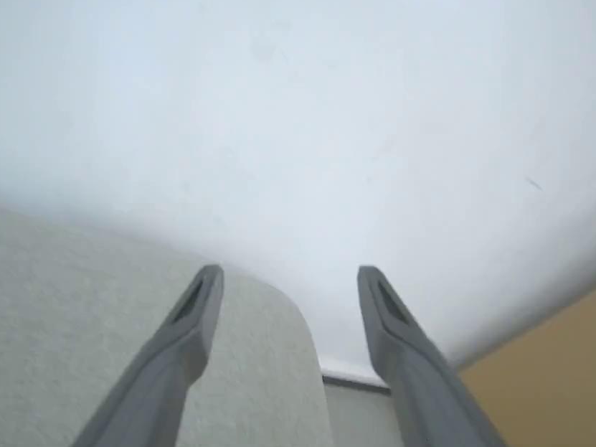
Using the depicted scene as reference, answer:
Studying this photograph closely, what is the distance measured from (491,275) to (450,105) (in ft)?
1.158

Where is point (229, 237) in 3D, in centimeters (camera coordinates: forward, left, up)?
(49.4, 9.6, -2.0)

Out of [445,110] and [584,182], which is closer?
[445,110]

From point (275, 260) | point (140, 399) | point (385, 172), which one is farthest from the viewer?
point (275, 260)

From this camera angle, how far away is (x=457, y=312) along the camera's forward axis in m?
0.679

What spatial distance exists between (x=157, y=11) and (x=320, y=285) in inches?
16.90

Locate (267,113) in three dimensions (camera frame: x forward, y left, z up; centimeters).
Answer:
(37.3, 3.2, 11.5)

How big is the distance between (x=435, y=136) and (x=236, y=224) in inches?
10.61

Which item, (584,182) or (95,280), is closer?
(95,280)

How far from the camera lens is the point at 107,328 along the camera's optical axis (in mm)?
274

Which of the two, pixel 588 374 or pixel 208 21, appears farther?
pixel 588 374

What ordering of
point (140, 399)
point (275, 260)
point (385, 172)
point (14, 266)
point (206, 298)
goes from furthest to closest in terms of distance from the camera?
point (275, 260) > point (385, 172) > point (14, 266) > point (206, 298) > point (140, 399)

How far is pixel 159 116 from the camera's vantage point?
0.365 metres

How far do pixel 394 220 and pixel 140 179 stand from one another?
1.096ft

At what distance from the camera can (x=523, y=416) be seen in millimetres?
560

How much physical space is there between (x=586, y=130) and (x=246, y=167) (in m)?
0.406

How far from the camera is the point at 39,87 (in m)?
0.334

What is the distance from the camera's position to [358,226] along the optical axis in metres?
0.499

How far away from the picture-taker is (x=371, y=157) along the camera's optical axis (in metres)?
0.423

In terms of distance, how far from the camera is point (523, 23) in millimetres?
331

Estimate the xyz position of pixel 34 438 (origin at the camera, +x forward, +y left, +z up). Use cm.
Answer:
(20.1, 15.7, -12.8)

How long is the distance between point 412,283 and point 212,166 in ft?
1.270

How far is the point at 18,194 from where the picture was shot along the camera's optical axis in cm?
41.4
